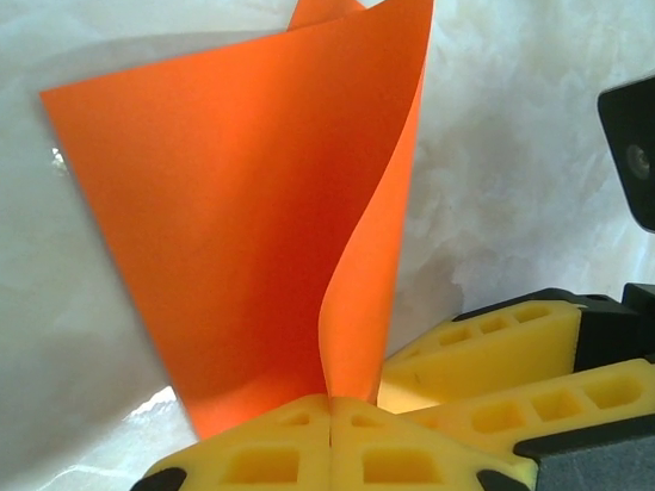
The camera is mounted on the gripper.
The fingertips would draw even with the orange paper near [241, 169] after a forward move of 3 cm.
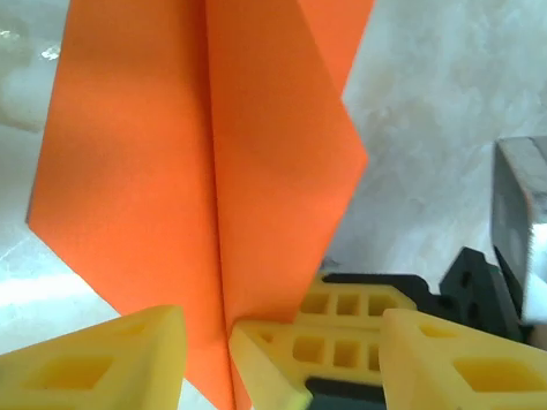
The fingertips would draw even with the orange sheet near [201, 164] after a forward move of 6 cm.
